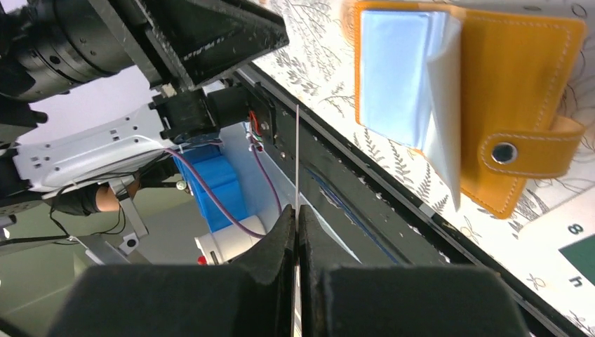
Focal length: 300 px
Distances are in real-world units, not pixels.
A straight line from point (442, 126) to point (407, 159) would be 10.3 cm long.
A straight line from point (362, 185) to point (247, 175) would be 45.8 cm long.
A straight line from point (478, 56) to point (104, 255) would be 83.6 cm long.
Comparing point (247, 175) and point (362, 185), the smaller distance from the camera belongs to point (362, 185).
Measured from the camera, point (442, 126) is 15.5 cm away.
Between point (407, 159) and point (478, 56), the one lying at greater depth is point (407, 159).
